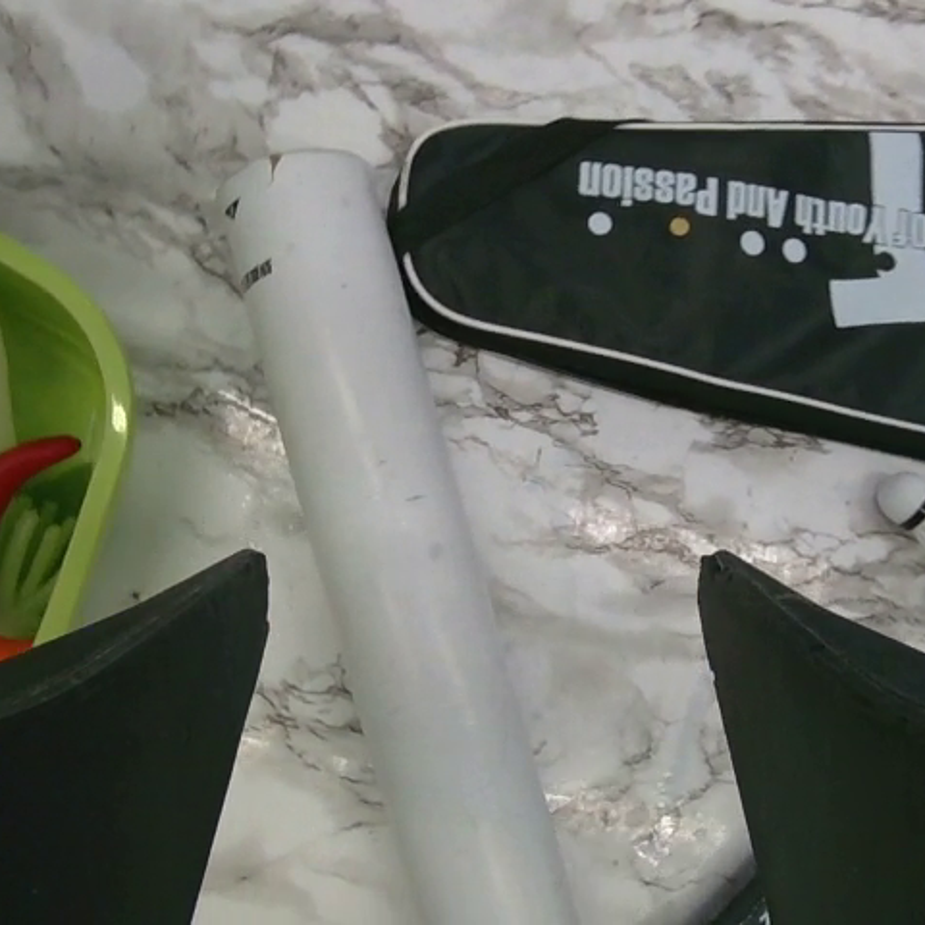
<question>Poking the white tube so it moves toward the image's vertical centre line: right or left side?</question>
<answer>Left</answer>
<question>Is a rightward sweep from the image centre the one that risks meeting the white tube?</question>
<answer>No</answer>
